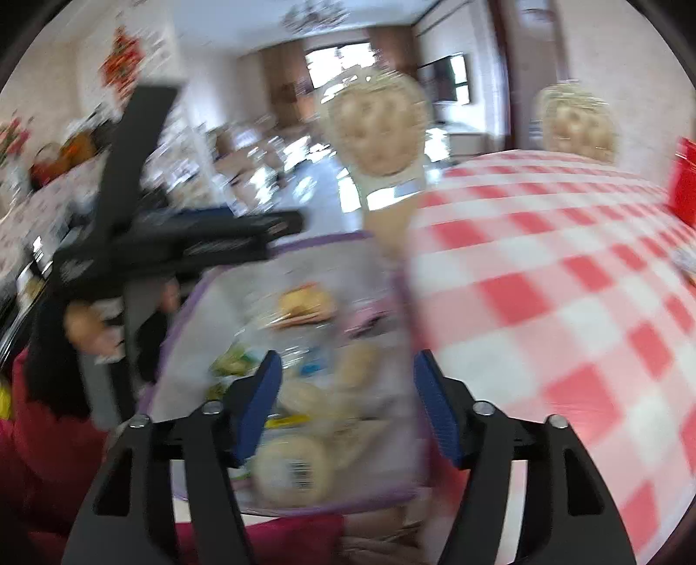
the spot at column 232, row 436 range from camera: 2.6 in.
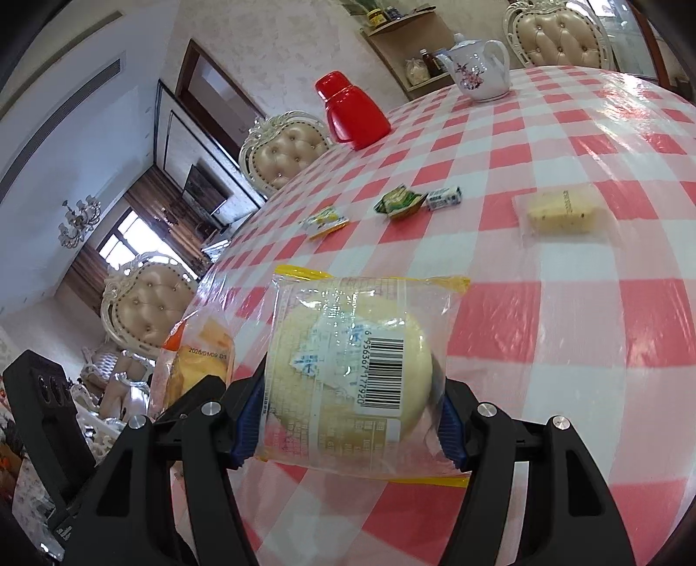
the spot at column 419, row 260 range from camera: 8.8 in.
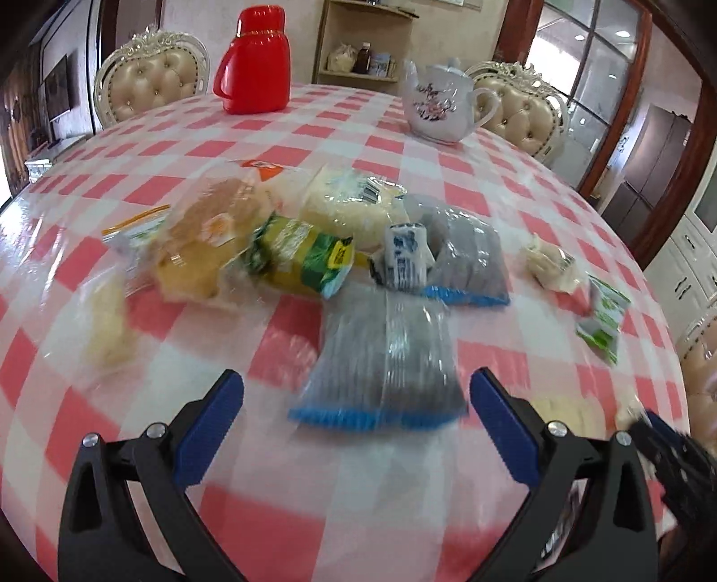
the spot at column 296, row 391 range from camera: 5.0 in.
